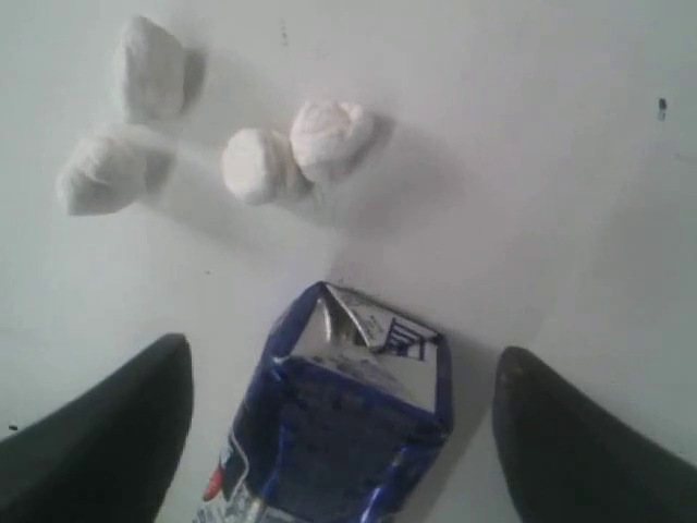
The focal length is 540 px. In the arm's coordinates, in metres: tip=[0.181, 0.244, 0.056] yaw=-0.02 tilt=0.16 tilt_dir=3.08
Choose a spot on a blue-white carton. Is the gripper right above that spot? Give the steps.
Blue-white carton: at (349, 426)
Where the gripper would land: (344, 381)
Gap right in the image ~ 0.002 m
Gap up in the image ~ -0.008 m
Image right, in the arm's axes = (cos(yaw), sin(yaw)) = (cos(-0.02), sin(-0.02)) = (1.000, -0.020)
Image up, in the arm's axes = (-sin(yaw), cos(yaw)) = (0.020, 1.000)
Move = gap right * image right + gap up * image up = 0.002 * (1.000, -0.020) + (-0.008) * (0.020, 1.000) = (0.002, -0.008) m
New position = tip + move = (0.181, 0.244) + (0.002, -0.008) = (0.183, 0.236) m
Distance to move = sqrt(0.002**2 + (-0.008)**2) = 0.008 m
Lined up (within 0.02 m)? 0.008 < 0.02, so yes
